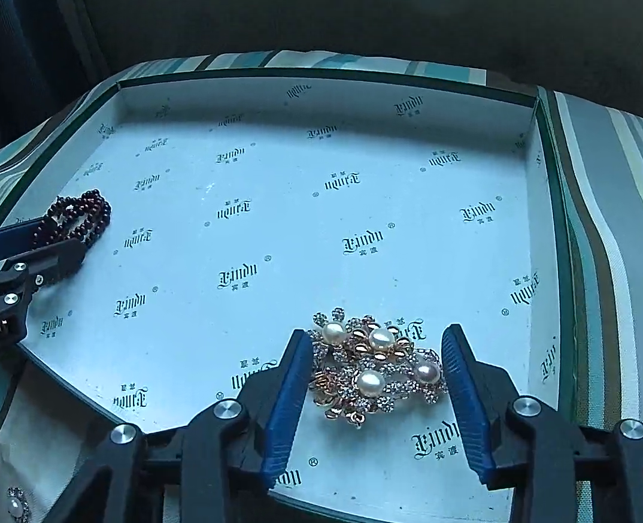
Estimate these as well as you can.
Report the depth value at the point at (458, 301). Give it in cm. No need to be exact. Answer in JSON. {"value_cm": 15}
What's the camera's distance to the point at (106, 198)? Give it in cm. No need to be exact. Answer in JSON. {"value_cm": 22}
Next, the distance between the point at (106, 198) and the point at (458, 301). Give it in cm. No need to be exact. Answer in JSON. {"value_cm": 23}
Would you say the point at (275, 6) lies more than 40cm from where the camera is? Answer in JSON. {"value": true}
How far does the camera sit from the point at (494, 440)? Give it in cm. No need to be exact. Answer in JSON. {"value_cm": 7}
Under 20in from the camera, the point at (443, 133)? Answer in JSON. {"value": true}
